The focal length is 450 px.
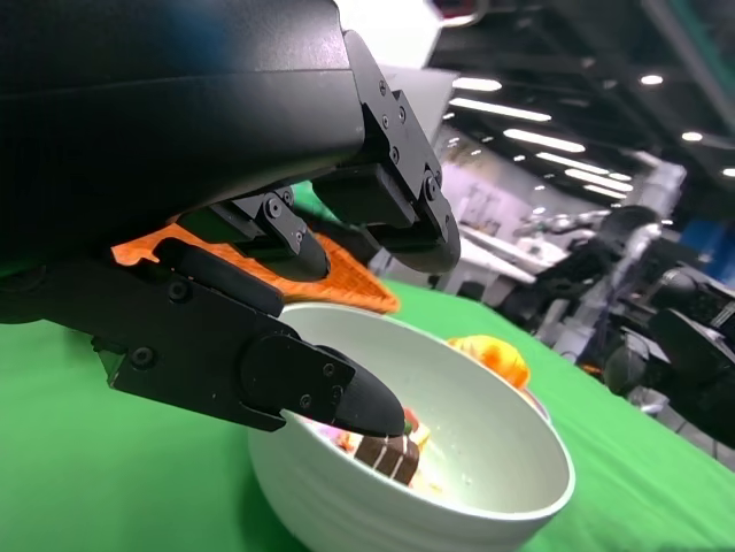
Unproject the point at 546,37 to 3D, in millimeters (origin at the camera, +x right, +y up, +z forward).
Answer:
(1658, 2332, 4332)

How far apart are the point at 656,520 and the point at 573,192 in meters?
5.789

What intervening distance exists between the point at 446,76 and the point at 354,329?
1241 mm

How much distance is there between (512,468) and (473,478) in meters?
0.030

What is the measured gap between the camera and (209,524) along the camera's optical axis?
0.237 metres

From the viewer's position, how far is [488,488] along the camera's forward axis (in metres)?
0.304

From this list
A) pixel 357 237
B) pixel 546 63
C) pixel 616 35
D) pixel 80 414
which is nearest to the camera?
pixel 80 414

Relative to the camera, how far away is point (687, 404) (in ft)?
1.018

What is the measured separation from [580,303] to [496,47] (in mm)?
3388

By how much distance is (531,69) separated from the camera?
495.4 cm

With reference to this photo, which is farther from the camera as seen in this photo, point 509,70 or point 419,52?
point 509,70

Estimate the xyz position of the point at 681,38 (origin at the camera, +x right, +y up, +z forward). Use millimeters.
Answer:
(2537, 1978, 3681)

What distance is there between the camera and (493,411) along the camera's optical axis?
342 millimetres

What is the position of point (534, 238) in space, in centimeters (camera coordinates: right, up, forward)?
(98.0, 23.8, 277.4)

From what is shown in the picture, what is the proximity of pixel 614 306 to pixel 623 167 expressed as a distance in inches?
133.44

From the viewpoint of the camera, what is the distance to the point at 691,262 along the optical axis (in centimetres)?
311.8

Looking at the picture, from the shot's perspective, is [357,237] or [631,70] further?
[631,70]

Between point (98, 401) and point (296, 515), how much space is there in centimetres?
16.5

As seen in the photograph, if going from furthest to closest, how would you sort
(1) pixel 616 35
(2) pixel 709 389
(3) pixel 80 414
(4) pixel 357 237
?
(1) pixel 616 35, (4) pixel 357 237, (2) pixel 709 389, (3) pixel 80 414

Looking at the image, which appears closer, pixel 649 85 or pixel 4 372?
pixel 4 372

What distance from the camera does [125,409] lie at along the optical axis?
0.939 feet

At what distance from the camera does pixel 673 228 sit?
18.741 ft

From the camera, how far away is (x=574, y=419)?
58.4cm
